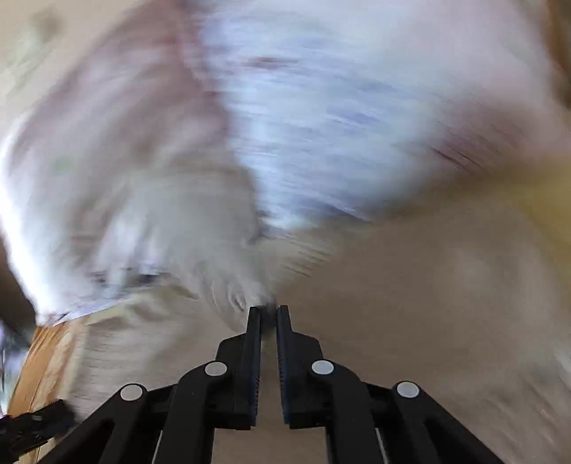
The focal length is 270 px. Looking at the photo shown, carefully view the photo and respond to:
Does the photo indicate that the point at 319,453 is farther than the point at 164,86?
No

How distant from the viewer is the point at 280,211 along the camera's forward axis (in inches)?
9.92

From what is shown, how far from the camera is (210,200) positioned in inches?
10.60

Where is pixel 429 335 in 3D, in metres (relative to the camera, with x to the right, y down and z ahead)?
(0.087, 0.060, 0.139)

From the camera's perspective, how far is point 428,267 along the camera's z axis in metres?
0.175

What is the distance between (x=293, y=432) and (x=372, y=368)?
2.34 inches

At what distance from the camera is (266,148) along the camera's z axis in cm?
23.9

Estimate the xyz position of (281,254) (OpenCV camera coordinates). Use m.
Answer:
(-0.004, 0.020, 0.247)

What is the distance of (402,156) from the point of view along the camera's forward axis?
0.668ft

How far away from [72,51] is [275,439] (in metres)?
0.429

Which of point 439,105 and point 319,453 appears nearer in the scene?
point 319,453

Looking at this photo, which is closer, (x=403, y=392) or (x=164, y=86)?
(x=403, y=392)

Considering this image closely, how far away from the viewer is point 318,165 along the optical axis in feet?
0.735

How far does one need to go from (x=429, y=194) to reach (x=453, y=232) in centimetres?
4.8

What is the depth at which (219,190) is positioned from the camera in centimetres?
27.1

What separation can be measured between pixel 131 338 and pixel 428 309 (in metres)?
0.285

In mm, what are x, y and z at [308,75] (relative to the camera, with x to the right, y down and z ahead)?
(21, -133, 205)

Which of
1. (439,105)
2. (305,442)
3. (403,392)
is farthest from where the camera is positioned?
(439,105)

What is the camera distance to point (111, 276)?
29.8cm

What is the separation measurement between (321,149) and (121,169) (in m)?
0.213

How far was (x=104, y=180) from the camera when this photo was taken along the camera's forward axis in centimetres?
25.6

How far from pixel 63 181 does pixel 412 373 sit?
14.83 inches

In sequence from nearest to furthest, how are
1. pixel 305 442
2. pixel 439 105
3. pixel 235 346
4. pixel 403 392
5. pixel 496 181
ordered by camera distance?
pixel 403 392 → pixel 235 346 → pixel 305 442 → pixel 439 105 → pixel 496 181
